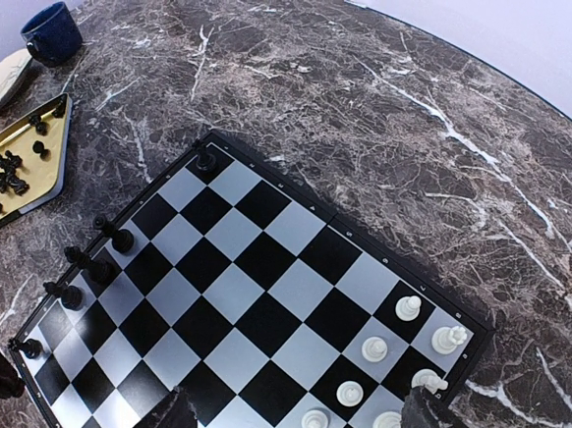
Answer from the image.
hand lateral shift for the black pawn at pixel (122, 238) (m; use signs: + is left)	0.14
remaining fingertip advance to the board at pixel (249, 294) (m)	0.12
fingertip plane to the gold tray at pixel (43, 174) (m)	0.25
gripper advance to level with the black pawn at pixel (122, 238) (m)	0.15
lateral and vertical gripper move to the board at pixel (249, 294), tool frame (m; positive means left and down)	0.03, 0.04
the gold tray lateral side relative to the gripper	left
